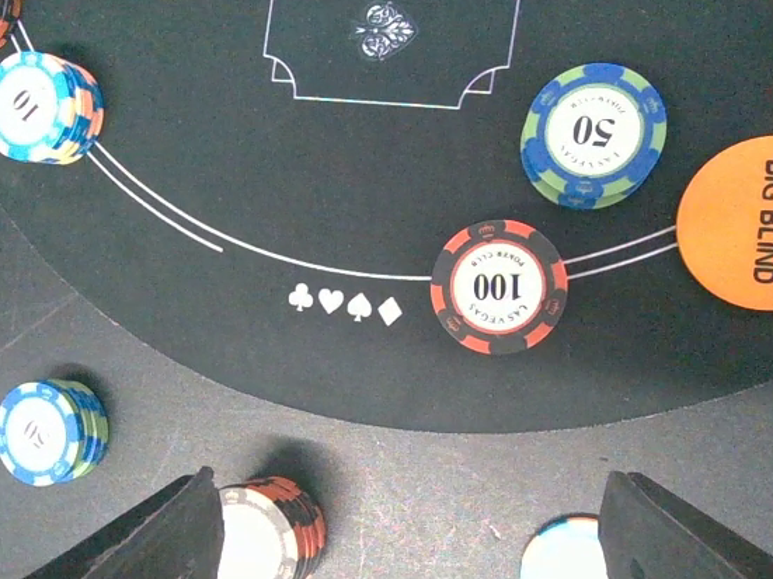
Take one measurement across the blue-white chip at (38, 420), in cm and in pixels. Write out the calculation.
Physical span ≈ 3.9 cm
Edges: (38, 383), (38, 485)
Apparent span = 485 − 383 = 102 px
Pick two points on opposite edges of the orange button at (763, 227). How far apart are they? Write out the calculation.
Physical span ≈ 4.8 cm
Edges: (763, 138), (763, 309)
Apparent span = 309 − 138 = 171 px
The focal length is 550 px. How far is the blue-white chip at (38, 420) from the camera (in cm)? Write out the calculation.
Depth = focal length × physical span ÷ apparent span = 550 × 3.9 ÷ 102 = 21.0 cm
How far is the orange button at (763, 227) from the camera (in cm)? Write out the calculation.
Depth = focal length × physical span ÷ apparent span = 550 × 4.8 ÷ 171 = 15.4 cm
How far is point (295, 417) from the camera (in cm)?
19.6
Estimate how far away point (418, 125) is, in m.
0.181
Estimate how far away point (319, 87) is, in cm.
18.9
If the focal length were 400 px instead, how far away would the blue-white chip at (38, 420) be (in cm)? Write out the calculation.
Depth = focal length × physical span ÷ apparent span = 400 × 3.9 ÷ 102 = 15.3 cm
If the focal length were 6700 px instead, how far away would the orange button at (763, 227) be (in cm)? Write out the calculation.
Depth = focal length × physical span ÷ apparent span = 6700 × 4.8 ÷ 171 = 188.1 cm
